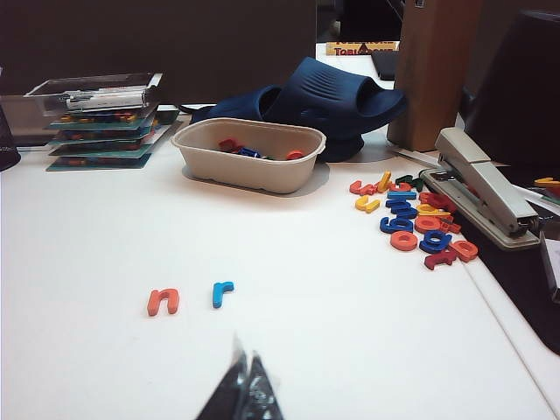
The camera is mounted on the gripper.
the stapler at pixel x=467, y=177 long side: 146 millimeters
